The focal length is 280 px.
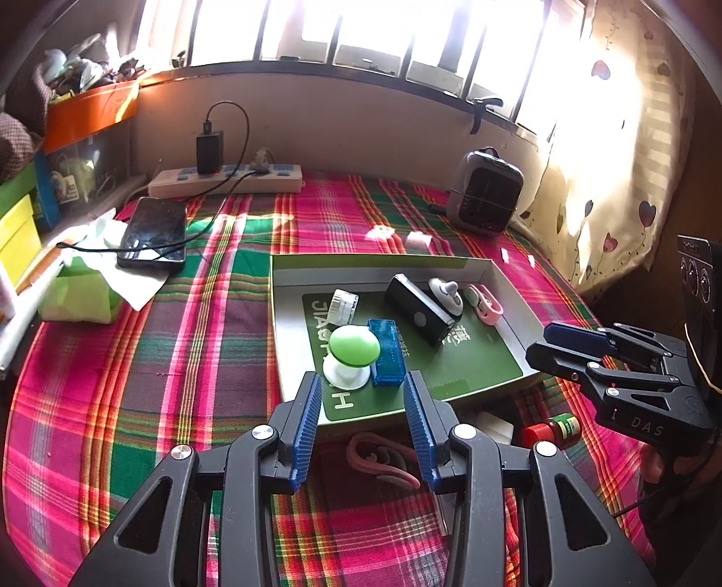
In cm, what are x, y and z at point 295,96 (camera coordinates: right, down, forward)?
(-11.7, -38.2, 39.0)

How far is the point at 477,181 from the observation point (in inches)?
14.57

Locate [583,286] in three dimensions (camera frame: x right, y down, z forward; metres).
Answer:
(0.520, -0.048, 0.495)

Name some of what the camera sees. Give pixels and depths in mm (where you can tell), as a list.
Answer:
- red-capped bottle (553, 429): 157 mm
- blue case (386, 352)
- shallow green-lined box (289, 316): 221 mm
- phone (156, 235): 234 mm
- power strip (210, 184): 345 mm
- pink hook (384, 458): 148 mm

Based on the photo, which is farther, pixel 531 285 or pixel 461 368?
pixel 531 285

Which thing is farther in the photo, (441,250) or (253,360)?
(441,250)

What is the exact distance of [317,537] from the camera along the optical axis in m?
0.113

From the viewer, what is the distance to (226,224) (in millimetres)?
304

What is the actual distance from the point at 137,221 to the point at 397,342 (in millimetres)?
311

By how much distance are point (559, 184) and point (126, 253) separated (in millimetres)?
799

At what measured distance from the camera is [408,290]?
233 mm

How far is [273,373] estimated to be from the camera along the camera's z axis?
0.183 meters

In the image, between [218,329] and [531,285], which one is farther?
[531,285]

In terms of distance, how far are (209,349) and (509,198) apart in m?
0.456

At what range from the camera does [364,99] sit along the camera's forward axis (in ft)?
1.361

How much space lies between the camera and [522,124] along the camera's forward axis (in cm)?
47.5

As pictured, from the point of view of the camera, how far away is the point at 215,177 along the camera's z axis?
1.156ft

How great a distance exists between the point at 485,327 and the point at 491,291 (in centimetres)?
5.6
